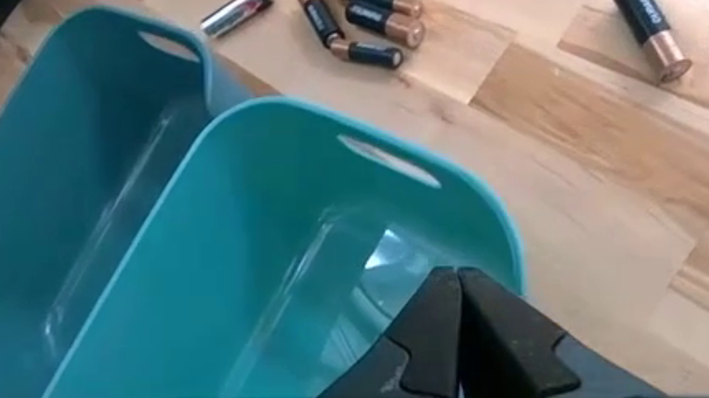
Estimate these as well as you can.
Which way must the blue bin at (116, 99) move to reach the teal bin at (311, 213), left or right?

Right.

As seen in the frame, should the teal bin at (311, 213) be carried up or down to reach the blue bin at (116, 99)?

Up.

